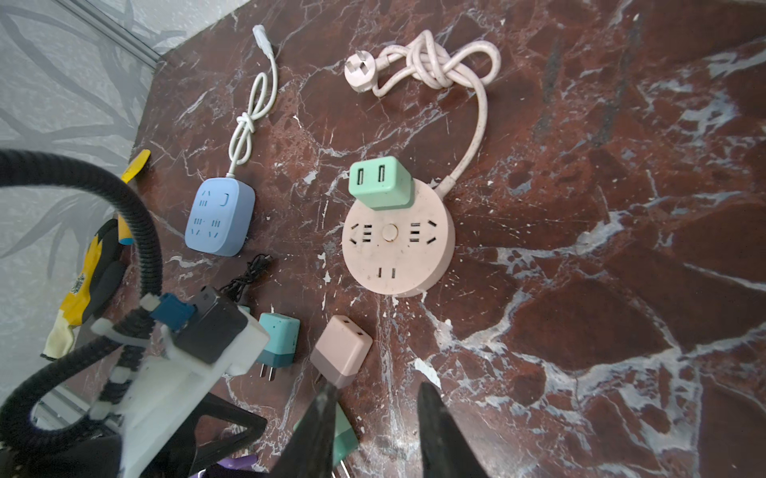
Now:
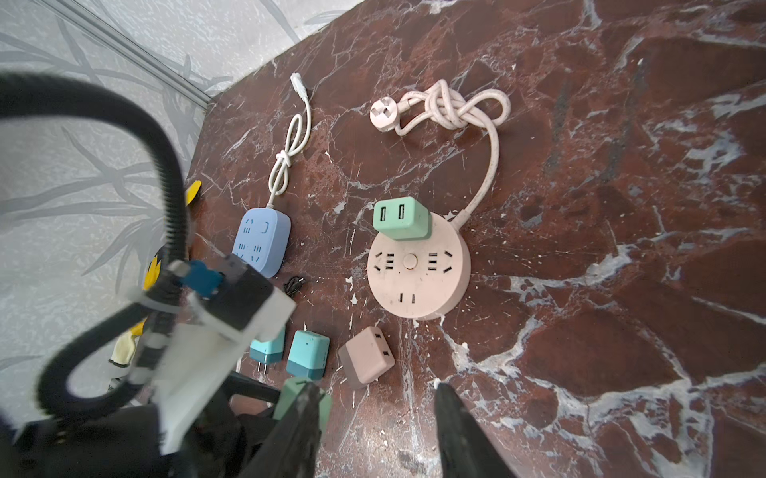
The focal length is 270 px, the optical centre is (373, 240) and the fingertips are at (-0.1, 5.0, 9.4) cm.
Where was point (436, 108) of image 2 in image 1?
[419, 63]
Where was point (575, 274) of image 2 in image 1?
[566, 243]
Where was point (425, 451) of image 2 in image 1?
[405, 436]
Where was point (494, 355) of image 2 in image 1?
[479, 331]
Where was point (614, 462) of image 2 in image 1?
[602, 436]
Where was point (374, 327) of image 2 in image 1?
[348, 313]
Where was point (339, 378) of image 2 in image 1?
[310, 363]
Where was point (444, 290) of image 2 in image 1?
[427, 263]
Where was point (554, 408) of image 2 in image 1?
[541, 383]
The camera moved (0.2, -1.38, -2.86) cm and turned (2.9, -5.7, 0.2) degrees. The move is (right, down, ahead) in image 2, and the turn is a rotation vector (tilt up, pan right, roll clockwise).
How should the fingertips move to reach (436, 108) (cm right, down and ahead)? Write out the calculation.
In image 1: (419, 63)
Lens distortion: small
Without the rotation = (419, 63) rotated by (-2.9, 5.7, -0.2) degrees = (445, 78)
Disparity in y = 78 - 108 = -30 px
Pixels from centre = 78 - 240 = -162 px
Depth = (focal length * move down - pixels from centre * move ahead) / disparity = (270 * (-1.38) - (-162) * (-2.86)) / (-30) = (-372.6 - 463.32) / (-30) = -835.92 / (-30) = 27.9 cm
Right of the camera: about 6.5 cm
Down from the camera: about -12.8 cm
Offset = (right, down, depth) - fingertips = (6.5, -12.8, 27.9) - (-0.1, 5.0, 9.4) = (6.6, -17.8, 18.5) cm
Between the fingers? no
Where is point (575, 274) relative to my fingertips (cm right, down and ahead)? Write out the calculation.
In image 1: (566, 243)
Lens distortion: small
Without the rotation = (566, 243) rotated by (-2.9, 5.7, -0.2) degrees = (610, 257)
Disparity in x = 610 - 575 = 35 px
Pixels from centre = 610 - 373 = 237 px
Depth = (focal length * move right - pixels from centre * move ahead) / disparity = (270 * 0.2 - 237 * (-2.86)) / 35 = (54 - (-677.82)) / 35 = 731.82 / 35 = 20.9 cm
Right of the camera: about 15.8 cm
Down from the camera: about 2.4 cm
Offset = (right, down, depth) - fingertips = (15.8, 2.4, 20.9) - (-0.1, 5.0, 9.4) = (15.9, -2.6, 11.5) cm
Between the fingers? no
